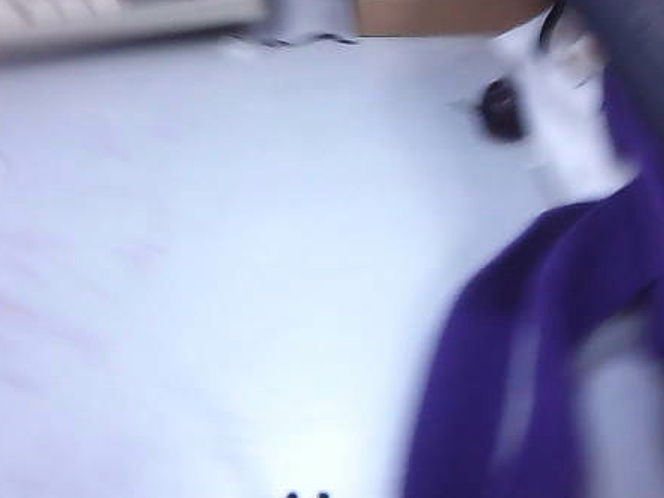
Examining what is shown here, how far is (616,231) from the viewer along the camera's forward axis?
214 millimetres

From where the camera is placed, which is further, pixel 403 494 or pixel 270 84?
pixel 270 84

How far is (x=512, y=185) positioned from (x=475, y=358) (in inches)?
4.26

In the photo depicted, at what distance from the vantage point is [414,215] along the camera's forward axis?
0.308m

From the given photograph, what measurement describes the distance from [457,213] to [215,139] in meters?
0.143

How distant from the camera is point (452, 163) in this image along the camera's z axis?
0.331 meters

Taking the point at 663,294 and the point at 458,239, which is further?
the point at 458,239

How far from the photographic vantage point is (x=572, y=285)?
21.1 cm

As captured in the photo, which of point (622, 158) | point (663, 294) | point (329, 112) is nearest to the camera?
point (663, 294)

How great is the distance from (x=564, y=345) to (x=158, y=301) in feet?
0.546

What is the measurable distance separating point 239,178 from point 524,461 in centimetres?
21.6

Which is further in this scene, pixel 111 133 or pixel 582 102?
pixel 111 133

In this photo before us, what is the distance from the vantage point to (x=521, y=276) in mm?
240

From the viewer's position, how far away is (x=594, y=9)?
0.830ft

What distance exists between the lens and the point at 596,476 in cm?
21.3

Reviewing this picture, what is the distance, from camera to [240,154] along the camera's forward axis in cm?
35.8

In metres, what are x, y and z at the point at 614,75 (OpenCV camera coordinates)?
(0.103, -0.064, 0.244)

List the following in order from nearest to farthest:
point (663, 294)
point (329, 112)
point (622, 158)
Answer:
1. point (663, 294)
2. point (622, 158)
3. point (329, 112)

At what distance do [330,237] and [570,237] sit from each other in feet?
0.399

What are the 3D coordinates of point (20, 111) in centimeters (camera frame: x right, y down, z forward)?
(-18.3, -8.1, 41.1)

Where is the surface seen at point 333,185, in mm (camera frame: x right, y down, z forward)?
(1, -31, 330)

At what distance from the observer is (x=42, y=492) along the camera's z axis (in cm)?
23.6

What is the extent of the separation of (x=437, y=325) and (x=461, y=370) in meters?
0.031
